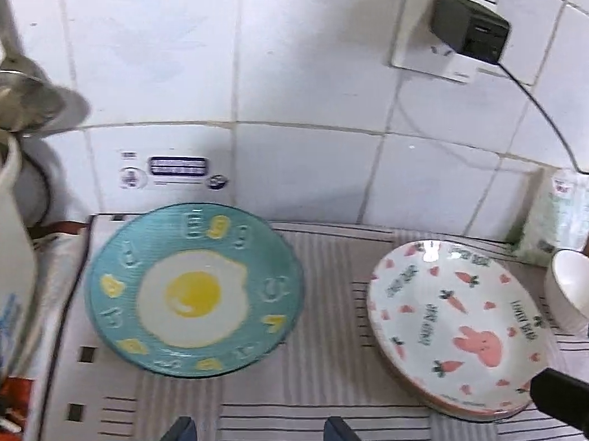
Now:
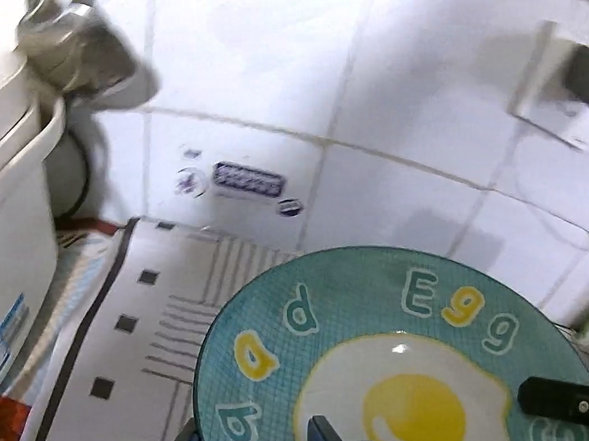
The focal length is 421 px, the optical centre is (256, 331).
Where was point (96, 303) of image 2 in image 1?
[72, 293]
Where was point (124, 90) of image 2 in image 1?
[62, 118]
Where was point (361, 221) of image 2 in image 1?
[280, 181]
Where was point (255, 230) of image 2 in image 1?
[194, 206]
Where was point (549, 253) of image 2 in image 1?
[462, 178]
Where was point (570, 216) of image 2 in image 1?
[472, 142]
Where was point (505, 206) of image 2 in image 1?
[406, 145]
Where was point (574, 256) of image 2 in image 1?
[488, 177]
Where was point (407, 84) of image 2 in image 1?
[289, 62]
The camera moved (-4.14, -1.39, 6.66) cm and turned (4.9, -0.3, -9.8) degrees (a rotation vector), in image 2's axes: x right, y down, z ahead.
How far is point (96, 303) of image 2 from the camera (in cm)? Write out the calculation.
Same point in image 1: (72, 293)
Lens distortion: too large to triangulate
Estimated depth ~ 33.5 cm
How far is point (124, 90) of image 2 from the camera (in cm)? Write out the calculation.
Same point in image 1: (62, 118)
Lens distortion: too large to triangulate
Estimated depth ~ 26.6 cm
